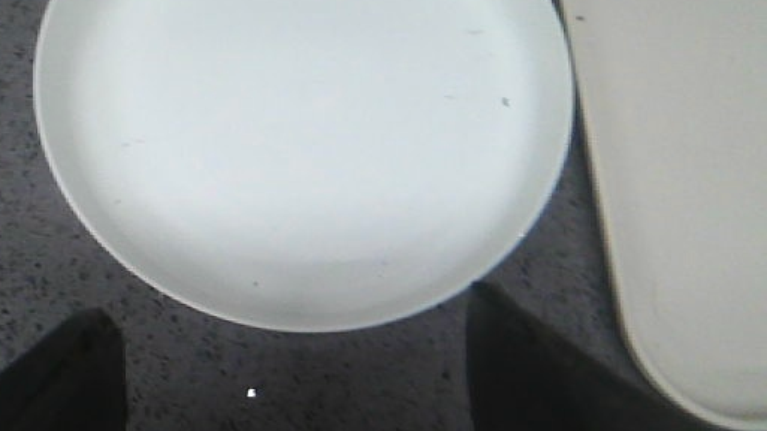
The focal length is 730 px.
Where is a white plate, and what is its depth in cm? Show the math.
Pixel: (304, 89)
Edge pixels: (35, 94), (571, 94)
Span in pixels = 571 − 35 = 536 px
Physical span ≈ 18.4 cm
Depth = focal length × physical span ÷ span in pixels = 730 × 18.4 ÷ 536 = 25.1 cm
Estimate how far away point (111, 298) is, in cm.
24.7
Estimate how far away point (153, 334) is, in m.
0.24
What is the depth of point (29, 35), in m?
0.29
